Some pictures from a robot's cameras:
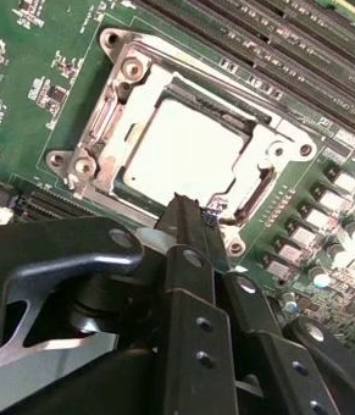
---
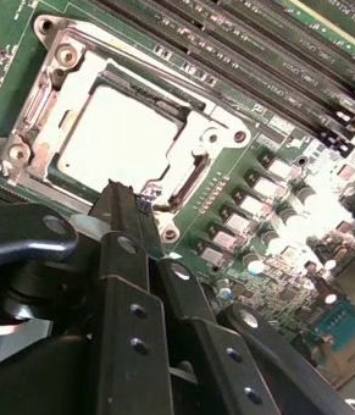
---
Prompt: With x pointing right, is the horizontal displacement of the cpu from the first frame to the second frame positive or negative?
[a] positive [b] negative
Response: b

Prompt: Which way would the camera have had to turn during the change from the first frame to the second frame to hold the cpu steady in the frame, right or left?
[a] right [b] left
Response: b

